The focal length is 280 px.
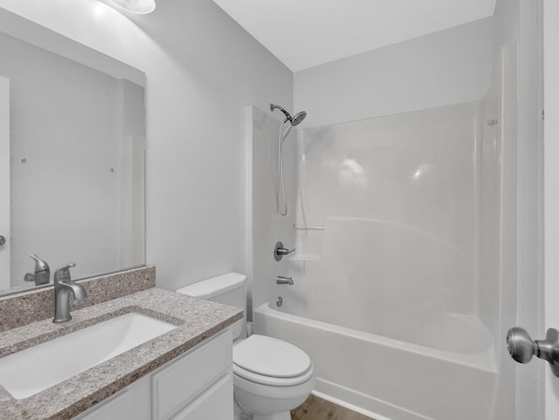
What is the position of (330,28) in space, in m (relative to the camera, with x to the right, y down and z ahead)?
(0.36, -1.28, 1.95)

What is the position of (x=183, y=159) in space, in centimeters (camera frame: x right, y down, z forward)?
(-53, -27, 148)

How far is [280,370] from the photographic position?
128 cm

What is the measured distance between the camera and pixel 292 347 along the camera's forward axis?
4.88 ft

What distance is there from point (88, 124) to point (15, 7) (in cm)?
40

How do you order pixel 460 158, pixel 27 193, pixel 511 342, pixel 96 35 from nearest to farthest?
pixel 511 342, pixel 27 193, pixel 96 35, pixel 460 158

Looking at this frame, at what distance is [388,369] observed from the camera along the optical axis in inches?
61.9

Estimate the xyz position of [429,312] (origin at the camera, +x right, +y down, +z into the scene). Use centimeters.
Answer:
(106, 72, 198)

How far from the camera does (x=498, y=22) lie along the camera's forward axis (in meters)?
1.68

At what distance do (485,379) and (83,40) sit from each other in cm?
232

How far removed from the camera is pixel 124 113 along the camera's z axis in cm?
121

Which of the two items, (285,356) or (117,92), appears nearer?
(117,92)

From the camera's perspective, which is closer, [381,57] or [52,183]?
[52,183]

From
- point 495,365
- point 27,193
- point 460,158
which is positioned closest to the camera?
point 27,193

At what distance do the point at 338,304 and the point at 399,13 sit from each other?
6.94 ft

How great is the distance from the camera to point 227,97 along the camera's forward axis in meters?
1.81

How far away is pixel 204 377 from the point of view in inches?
34.5

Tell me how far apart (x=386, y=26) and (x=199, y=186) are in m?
1.70

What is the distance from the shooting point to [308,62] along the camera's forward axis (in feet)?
7.96

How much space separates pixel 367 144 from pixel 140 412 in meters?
2.15

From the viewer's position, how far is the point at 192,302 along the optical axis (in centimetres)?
110

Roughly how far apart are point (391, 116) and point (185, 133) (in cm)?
156

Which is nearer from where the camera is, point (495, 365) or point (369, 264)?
point (495, 365)
